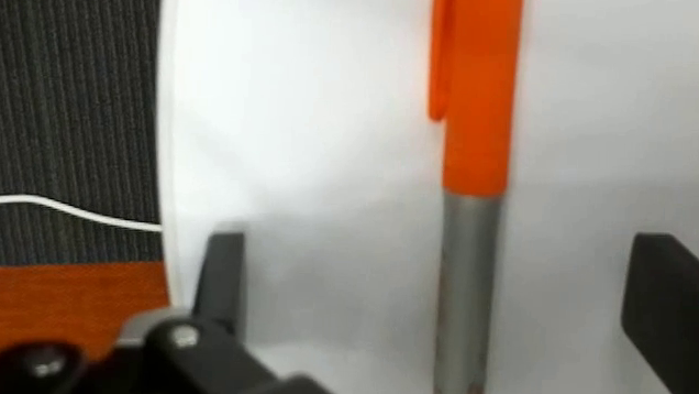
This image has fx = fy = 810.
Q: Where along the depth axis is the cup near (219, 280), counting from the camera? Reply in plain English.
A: I don't see the cup anywhere in the frame.
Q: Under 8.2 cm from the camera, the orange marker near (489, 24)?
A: No
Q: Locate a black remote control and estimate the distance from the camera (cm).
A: I can't tell, because I don't see any black remote control.
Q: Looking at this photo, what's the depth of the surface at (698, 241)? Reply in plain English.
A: The distance from the camera to the surface at (698, 241) comes out to 17.9 cm.
